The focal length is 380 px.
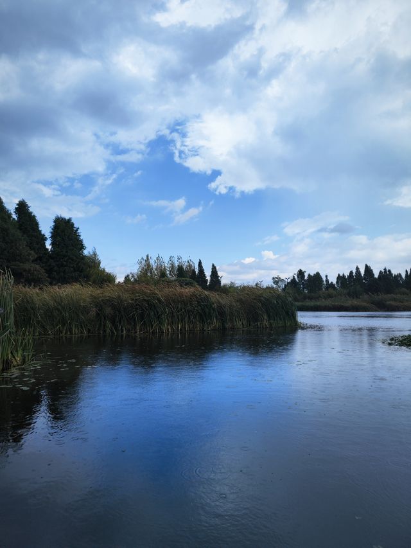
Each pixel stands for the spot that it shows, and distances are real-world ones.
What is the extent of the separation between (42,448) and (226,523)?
2089 mm

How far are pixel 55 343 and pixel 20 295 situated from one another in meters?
2.80

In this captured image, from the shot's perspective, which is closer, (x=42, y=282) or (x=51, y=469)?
(x=51, y=469)

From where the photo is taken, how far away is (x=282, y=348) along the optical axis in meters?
11.2

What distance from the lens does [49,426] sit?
427 centimetres

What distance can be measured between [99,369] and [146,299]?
8.83m

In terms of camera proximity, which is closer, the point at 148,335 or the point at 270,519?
the point at 270,519

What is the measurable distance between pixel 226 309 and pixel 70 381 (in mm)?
12488

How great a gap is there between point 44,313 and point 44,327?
0.65m

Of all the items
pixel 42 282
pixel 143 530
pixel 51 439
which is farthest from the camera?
pixel 42 282

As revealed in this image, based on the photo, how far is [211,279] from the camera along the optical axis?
200 ft

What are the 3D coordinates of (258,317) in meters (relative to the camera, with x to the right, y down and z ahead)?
(2.78, 2.26, 20.06)

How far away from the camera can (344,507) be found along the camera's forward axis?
8.22 feet

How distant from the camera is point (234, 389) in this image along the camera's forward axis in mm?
5949

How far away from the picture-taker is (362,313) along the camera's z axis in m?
47.2

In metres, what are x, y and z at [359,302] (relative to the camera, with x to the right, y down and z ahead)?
(22.58, 4.13, 55.84)

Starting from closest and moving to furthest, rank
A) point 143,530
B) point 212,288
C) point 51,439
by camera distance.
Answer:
point 143,530, point 51,439, point 212,288

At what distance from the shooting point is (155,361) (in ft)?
28.9

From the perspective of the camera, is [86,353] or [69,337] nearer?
[86,353]

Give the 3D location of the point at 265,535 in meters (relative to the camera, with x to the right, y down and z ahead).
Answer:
(0.35, 1.53, 2.24)

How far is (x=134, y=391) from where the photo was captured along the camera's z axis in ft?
19.3

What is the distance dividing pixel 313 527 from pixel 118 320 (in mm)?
14787

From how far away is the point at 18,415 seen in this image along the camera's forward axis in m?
4.72
